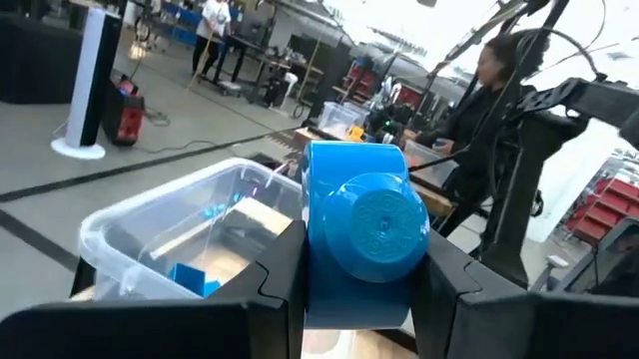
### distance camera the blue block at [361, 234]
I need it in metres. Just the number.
0.074

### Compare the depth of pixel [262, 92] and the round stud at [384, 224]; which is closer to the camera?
round stud at [384, 224]

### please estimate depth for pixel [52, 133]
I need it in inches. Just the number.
87.7

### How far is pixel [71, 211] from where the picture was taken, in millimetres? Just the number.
1644

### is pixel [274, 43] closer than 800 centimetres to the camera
Yes

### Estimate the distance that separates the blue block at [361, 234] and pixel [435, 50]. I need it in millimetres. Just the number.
5516

